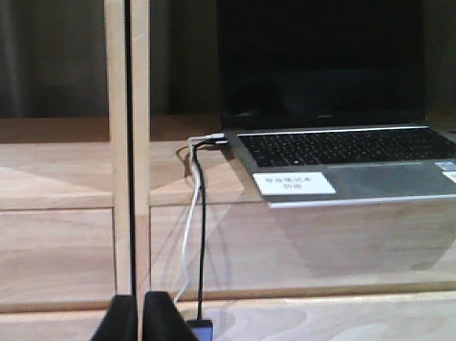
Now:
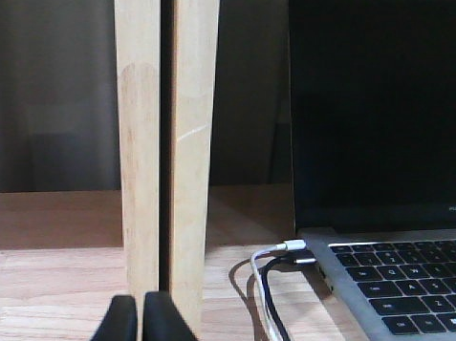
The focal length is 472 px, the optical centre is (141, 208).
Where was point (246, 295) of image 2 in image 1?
[183, 159]
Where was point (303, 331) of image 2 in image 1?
[212, 171]
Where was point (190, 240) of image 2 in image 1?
[141, 96]
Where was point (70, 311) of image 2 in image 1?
[79, 165]
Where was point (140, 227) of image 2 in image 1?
[116, 87]
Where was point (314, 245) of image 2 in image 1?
[228, 135]
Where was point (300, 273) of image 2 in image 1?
[219, 151]
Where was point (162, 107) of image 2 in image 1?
[125, 26]
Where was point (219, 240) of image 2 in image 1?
[173, 137]
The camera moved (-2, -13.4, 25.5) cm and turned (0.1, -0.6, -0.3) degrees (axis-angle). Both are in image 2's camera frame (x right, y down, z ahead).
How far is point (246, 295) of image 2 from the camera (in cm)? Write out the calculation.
Match in image 1: (183, 159)
Lens distortion: small
Without the rotation = (183, 159) rotated by (-0.1, 0.6, 0.3) degrees = (188, 160)
Shift in y = 160 − 295 = -135 px
Pixels from centre = 160 − 208 = -48 px
Depth = (focal length × move down − pixels from centre × move ahead) / shift = (472 × (-13.4) − (-48) × 25.5) / (-135) = (-6324.8 − (-1224)) / (-135) = -5100.8 / (-135) = 37.8 cm
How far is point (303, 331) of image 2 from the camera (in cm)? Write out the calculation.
Match in image 1: (212, 171)
Lens distortion: small
Without the rotation = (212, 171) rotated by (-0.1, 0.6, 0.3) degrees = (217, 172)
Shift in y = 172 − 331 = -159 px
Pixels from centre = 172 − 208 = -36 px
Depth = (focal length × move down − pixels from centre × move ahead) / shift = (472 × (-13.4) − (-36) × 25.5) / (-159) = (-6324.8 − (-918)) / (-159) = -5406.8 / (-159) = 34.0 cm
